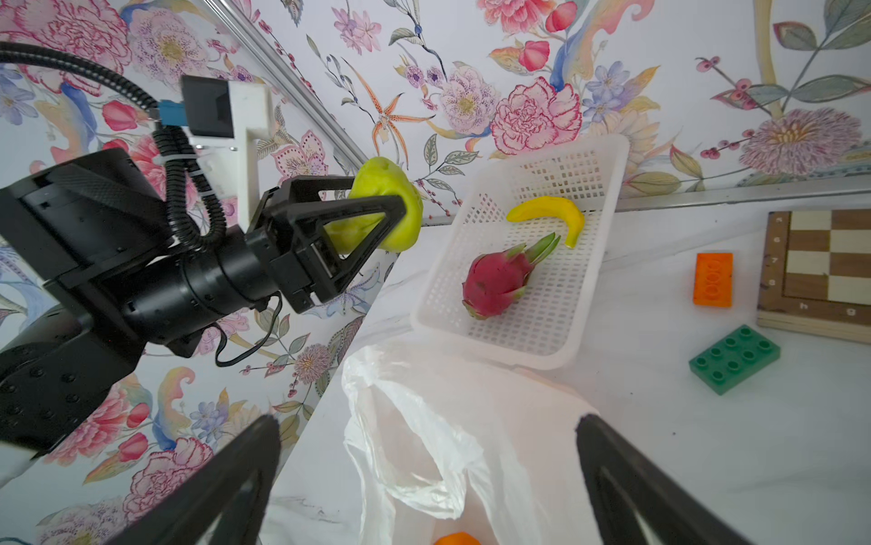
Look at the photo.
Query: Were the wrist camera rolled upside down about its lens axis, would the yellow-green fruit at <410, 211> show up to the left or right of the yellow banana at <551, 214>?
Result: Right.
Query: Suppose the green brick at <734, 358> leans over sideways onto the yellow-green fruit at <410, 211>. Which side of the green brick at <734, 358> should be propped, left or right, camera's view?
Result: Left.
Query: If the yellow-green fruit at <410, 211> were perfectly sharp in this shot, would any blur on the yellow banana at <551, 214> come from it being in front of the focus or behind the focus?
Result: Behind the focus.
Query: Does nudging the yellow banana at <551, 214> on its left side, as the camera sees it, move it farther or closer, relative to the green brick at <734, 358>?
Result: Closer.
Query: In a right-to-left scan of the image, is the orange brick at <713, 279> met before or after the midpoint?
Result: Before.
